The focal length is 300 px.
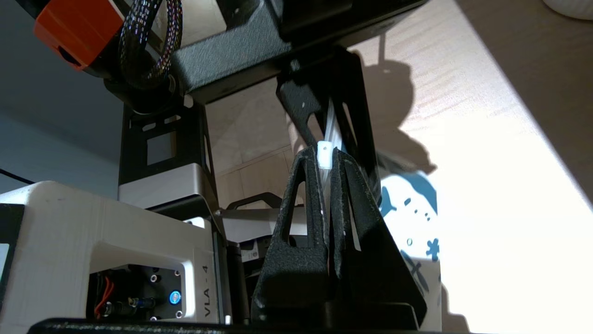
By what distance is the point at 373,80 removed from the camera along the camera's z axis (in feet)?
1.039

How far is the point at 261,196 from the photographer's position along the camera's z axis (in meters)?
0.944

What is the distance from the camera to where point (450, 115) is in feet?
0.890

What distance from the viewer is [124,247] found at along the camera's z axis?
26.9 centimetres

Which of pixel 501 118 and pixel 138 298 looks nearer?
pixel 501 118

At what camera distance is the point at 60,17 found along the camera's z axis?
34.1cm

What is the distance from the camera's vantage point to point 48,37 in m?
0.350

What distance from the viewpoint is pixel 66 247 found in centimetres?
21.3

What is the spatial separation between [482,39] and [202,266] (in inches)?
16.11

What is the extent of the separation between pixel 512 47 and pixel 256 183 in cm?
103.5

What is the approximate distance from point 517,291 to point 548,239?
4.3cm

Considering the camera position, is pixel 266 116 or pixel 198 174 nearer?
pixel 198 174

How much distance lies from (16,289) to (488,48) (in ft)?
1.356

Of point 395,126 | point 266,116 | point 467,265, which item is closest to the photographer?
point 467,265

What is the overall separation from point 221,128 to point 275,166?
39.6 centimetres

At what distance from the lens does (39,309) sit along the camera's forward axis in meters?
0.186

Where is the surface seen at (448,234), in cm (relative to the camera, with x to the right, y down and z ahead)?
(11.4, 5.1, 22.8)

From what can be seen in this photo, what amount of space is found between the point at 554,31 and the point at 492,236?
8.07 inches

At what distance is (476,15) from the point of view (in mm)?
308

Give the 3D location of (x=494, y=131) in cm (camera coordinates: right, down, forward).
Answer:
(16.5, -3.0, 25.2)

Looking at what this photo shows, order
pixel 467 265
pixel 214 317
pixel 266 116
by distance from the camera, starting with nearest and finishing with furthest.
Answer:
pixel 467 265 < pixel 214 317 < pixel 266 116

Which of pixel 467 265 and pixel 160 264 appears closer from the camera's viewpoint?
pixel 467 265

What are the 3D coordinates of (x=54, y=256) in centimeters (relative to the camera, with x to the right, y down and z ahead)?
(-16.8, 6.1, 20.4)
